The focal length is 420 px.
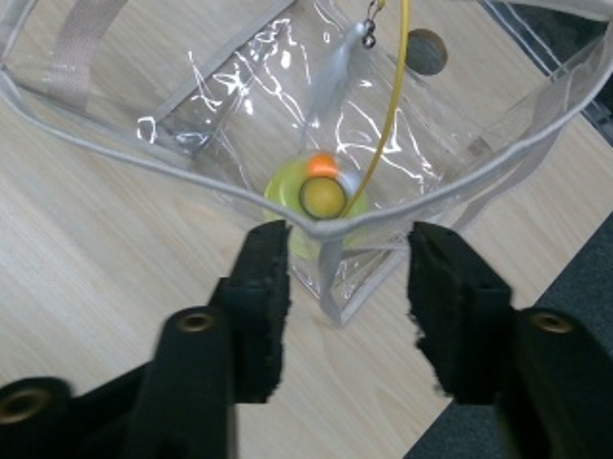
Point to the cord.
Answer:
(391, 106)

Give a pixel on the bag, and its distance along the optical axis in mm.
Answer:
(225, 87), 376 mm

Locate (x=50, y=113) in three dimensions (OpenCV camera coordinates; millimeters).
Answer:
(-217, -99, 355)

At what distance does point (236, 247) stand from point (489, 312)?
1.006ft

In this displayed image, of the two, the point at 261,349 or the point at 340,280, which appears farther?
the point at 340,280

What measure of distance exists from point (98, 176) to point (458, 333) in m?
0.35

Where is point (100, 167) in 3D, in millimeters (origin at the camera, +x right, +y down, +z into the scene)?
(-174, -53, 355)

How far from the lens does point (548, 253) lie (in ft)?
1.33

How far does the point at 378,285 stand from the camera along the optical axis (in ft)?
1.24

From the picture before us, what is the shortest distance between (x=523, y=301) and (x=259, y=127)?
0.30 meters

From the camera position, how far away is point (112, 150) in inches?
13.65

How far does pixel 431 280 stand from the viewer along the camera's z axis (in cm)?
8.7

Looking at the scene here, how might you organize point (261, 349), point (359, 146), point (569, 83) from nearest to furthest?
1. point (261, 349)
2. point (569, 83)
3. point (359, 146)

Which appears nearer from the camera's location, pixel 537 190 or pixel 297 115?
pixel 297 115

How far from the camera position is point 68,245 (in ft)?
1.14

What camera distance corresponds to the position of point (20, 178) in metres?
0.35

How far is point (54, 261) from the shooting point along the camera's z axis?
34.5 centimetres

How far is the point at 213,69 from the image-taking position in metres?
0.38

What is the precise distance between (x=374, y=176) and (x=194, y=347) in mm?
338

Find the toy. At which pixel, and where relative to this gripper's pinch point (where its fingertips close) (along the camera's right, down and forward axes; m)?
[324,194], offset (0.004, -0.034, 0.216)
